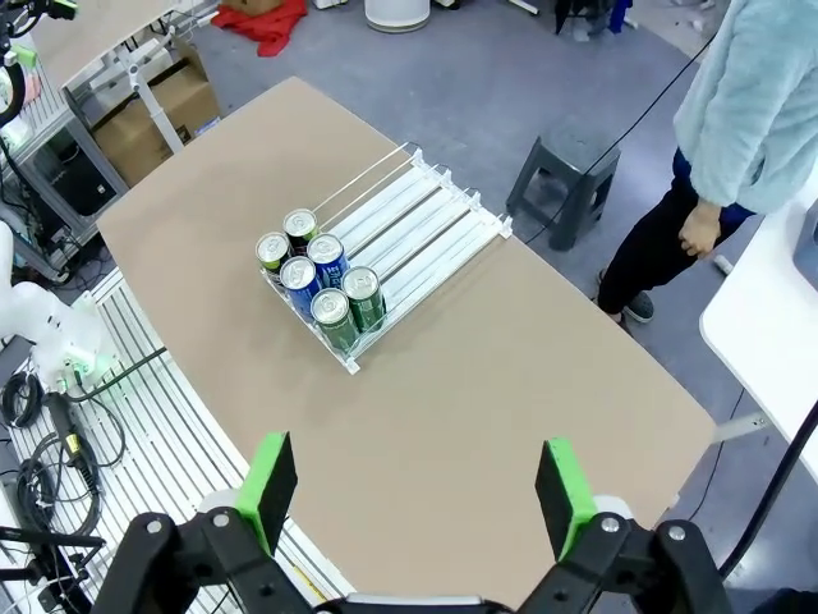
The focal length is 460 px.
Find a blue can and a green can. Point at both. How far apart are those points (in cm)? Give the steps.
Blue can: pixel (325, 250), depth ≈ 63.9 cm
Green can: pixel (359, 282), depth ≈ 62.0 cm
Gap across the image ≈ 7.0 cm
Depth gap = 63.9 - 62.0 = 1.9 cm
Total distance = √(gap across the image² + depth gap²) = √(7.0² + 1.9²) = 7.3 cm
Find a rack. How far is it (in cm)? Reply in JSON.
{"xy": [413, 227], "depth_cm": 81.0}
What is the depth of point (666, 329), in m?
1.68
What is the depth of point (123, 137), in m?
1.67
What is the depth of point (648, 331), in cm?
167.9
